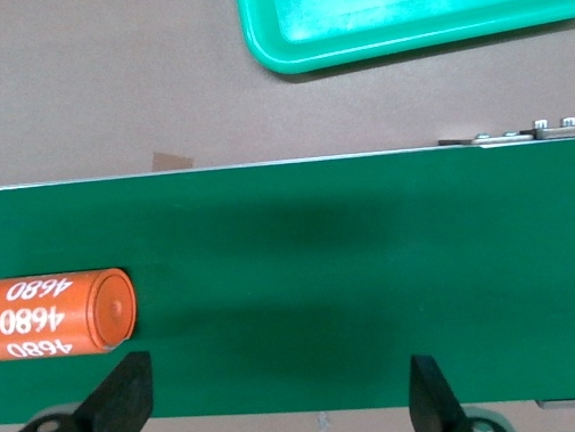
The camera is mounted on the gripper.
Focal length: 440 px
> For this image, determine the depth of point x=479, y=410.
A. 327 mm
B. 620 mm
A. 327 mm
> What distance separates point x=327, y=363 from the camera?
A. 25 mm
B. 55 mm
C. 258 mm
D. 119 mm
C. 258 mm
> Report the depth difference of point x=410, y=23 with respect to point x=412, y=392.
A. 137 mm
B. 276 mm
A. 137 mm
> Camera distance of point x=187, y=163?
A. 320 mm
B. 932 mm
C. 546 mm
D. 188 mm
A. 320 mm
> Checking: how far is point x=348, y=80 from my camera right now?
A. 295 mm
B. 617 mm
A. 295 mm
